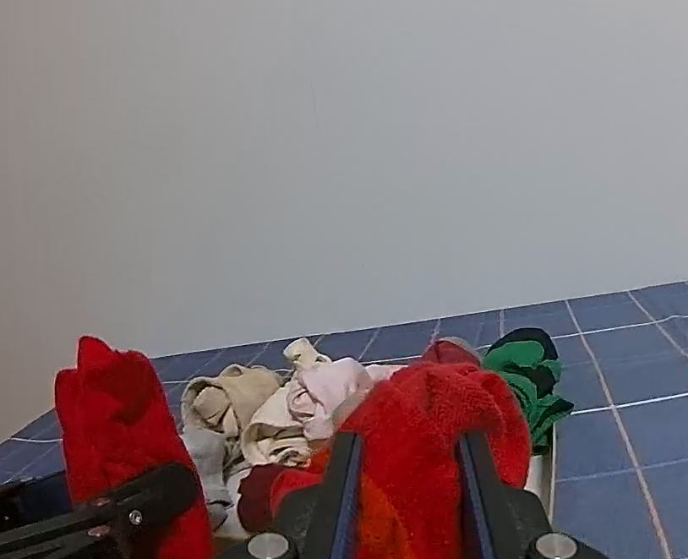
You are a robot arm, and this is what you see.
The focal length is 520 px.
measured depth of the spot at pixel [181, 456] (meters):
0.190
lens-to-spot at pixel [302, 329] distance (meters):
0.800
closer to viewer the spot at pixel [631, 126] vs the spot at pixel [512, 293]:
spot at pixel [631, 126]
